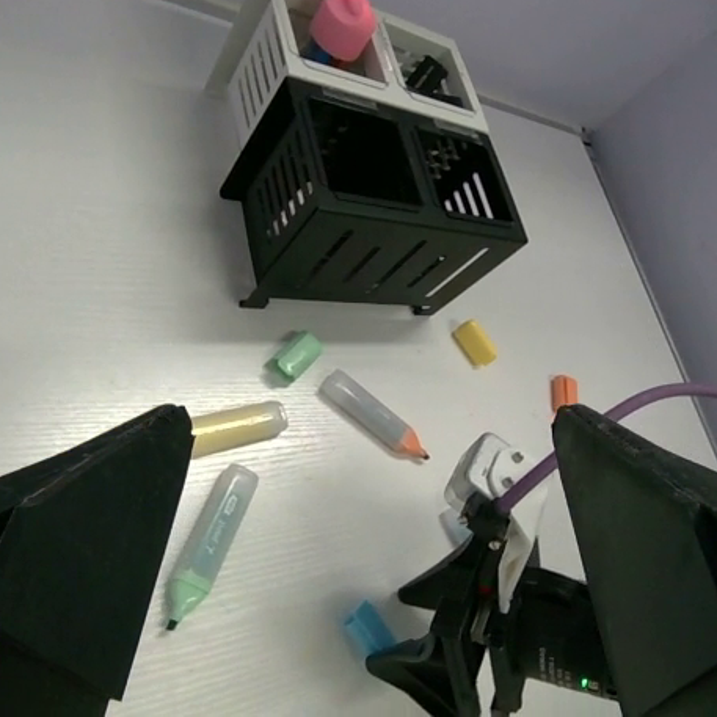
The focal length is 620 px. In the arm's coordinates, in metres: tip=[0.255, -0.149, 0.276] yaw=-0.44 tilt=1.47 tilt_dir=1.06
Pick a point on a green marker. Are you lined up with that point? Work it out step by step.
Green marker: pixel (214, 532)
Going straight down, the gripper lands at: (126, 593)
Error right in the picture ≈ 0.040 m
Error up in the picture ≈ 0.037 m
Picture right, in the arm's axes = (cos(yaw), sin(yaw)) = (cos(-0.44), sin(-0.44)) = (0.905, -0.426)
Picture up, in the arm's axes = (-sin(yaw), cos(yaw)) = (0.426, 0.905)
Move = error right * picture right + error up * picture up = 0.040 * (0.905, -0.426) + 0.037 * (0.426, 0.905) = (0.052, 0.016) m
Goal = tip + move = (0.255, -0.149) + (0.052, 0.016) = (0.307, -0.133) m
Distance to move = sqrt(0.052^2 + 0.016^2) = 0.054 m
Lined up (within 0.02 m)? 0.054 >= 0.02, so no
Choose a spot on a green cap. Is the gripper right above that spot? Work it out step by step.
Green cap: pixel (302, 352)
Going straight down, the gripper lands at: (126, 593)
Error right in the picture ≈ 0.083 m
Error up in the picture ≈ 0.173 m
Picture right, in the arm's axes = (cos(yaw), sin(yaw)) = (cos(-0.44), sin(-0.44)) = (0.905, -0.426)
Picture up, in the arm's axes = (-sin(yaw), cos(yaw)) = (0.426, 0.905)
Move = error right * picture right + error up * picture up = 0.083 * (0.905, -0.426) + 0.173 * (0.426, 0.905) = (0.149, 0.121) m
Goal = tip + move = (0.255, -0.149) + (0.149, 0.121) = (0.404, -0.028) m
Distance to move = sqrt(0.149^2 + 0.121^2) = 0.192 m
Lined up (within 0.02 m)? 0.192 >= 0.02, so no
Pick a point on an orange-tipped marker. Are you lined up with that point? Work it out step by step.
Orange-tipped marker: pixel (339, 388)
Going straight down, the gripper lands at: (126, 593)
Error right in the picture ≈ 0.119 m
Error up in the picture ≈ 0.156 m
Picture right, in the arm's axes = (cos(yaw), sin(yaw)) = (cos(-0.44), sin(-0.44)) = (0.905, -0.426)
Picture up, in the arm's axes = (-sin(yaw), cos(yaw)) = (0.426, 0.905)
Move = error right * picture right + error up * picture up = 0.119 * (0.905, -0.426) + 0.156 * (0.426, 0.905) = (0.174, 0.090) m
Goal = tip + move = (0.255, -0.149) + (0.174, 0.090) = (0.429, -0.059) m
Distance to move = sqrt(0.174^2 + 0.090^2) = 0.196 m
Lined up (within 0.02 m)? 0.196 >= 0.02, so no
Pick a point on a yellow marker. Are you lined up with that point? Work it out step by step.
Yellow marker: pixel (476, 344)
Going straight down, the gripper lands at: (126, 593)
Error right in the picture ≈ 0.254 m
Error up in the picture ≈ 0.238 m
Picture right, in the arm's axes = (cos(yaw), sin(yaw)) = (cos(-0.44), sin(-0.44)) = (0.905, -0.426)
Picture up, in the arm's axes = (-sin(yaw), cos(yaw)) = (0.426, 0.905)
Move = error right * picture right + error up * picture up = 0.254 * (0.905, -0.426) + 0.238 * (0.426, 0.905) = (0.331, 0.107) m
Goal = tip + move = (0.255, -0.149) + (0.331, 0.107) = (0.586, -0.042) m
Distance to move = sqrt(0.331^2 + 0.107^2) = 0.348 m
Lined up (within 0.02 m)? 0.348 >= 0.02, so no
